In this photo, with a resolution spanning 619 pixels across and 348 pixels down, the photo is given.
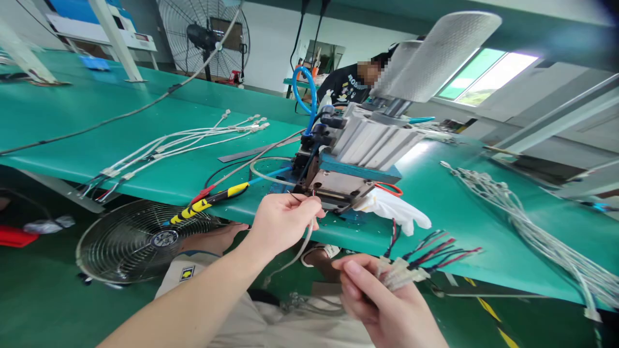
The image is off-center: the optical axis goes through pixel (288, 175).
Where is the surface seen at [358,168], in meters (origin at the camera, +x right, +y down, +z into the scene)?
(0.068, -0.009, 0.148)

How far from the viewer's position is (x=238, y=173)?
0.327m

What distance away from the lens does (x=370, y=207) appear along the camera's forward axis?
21.9 centimetres

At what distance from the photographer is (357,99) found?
4.004 feet

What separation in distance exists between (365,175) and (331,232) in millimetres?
153

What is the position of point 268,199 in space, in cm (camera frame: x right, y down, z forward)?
(-2.6, 4.0, 19.1)

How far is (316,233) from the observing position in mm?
239

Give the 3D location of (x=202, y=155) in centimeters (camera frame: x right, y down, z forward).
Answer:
(-20.1, -6.2, 35.6)

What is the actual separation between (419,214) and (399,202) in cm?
3.7

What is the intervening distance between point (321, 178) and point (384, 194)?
0.107 metres

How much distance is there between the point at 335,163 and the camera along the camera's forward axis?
0.149 metres

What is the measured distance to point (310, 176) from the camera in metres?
0.193

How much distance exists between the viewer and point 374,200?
0.701ft

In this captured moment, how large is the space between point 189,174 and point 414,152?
3.291 feet

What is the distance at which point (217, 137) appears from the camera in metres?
0.442

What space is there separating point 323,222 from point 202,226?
25.37 inches

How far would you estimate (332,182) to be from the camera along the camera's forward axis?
0.191 m
